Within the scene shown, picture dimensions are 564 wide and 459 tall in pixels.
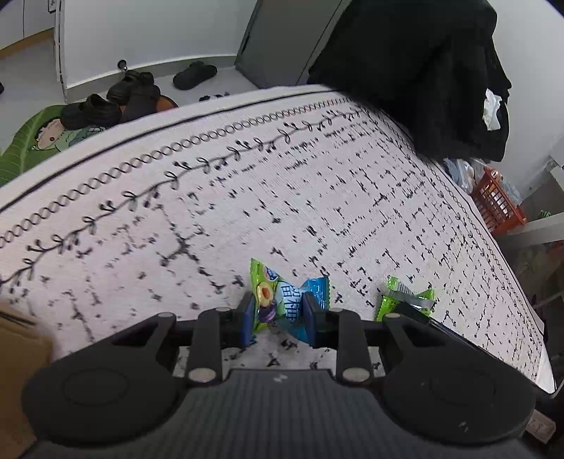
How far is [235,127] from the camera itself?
261 mm

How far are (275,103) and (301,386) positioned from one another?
32.4 centimetres

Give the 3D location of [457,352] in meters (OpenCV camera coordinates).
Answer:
(0.054, 0.035, 0.060)

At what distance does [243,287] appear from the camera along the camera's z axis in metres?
0.19

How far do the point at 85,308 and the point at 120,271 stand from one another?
0.04 m

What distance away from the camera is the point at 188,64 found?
3.336 feet

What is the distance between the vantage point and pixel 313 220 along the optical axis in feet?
0.78

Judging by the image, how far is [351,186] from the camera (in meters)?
0.28

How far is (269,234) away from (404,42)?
0.35 m

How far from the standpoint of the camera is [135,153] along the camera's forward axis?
0.20m

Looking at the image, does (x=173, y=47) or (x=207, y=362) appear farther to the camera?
(x=173, y=47)

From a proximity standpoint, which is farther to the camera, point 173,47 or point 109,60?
point 173,47

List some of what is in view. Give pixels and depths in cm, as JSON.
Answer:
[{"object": "green-and-blue candy packet", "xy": [282, 300], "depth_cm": 14.5}, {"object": "white rug", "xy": [247, 212], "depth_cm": 21.9}, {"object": "bright green snack packet", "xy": [386, 306], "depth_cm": 20.9}]

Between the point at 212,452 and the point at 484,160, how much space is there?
0.70 metres

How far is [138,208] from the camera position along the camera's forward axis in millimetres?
187

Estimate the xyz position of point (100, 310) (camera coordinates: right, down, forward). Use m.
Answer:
(-0.124, 0.052, 0.145)

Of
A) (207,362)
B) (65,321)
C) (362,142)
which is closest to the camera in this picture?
(207,362)

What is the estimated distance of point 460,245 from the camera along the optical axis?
30.3cm
